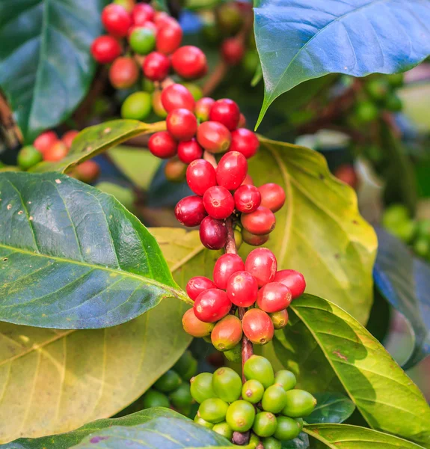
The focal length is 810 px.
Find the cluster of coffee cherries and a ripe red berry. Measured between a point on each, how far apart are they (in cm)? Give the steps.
Cluster of coffee cherries: at (242, 294), depth ~ 31.9 cm
Ripe red berry: at (262, 265), depth ~ 33.1 cm
Difference across the image ~ 1.4 cm
Depth difference = 33.1 - 31.9 = 1.2 cm
Distance = sqrt(difference across the image**2 + depth difference**2) = sqrt(1.4**2 + 1.2**2) = 1.8 cm
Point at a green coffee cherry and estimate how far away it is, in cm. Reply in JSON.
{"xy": [226, 384], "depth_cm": 30.9}
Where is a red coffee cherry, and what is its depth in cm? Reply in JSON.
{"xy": [242, 289], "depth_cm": 31.8}
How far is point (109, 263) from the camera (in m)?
0.343
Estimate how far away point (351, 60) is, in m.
0.343
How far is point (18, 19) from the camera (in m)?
0.450
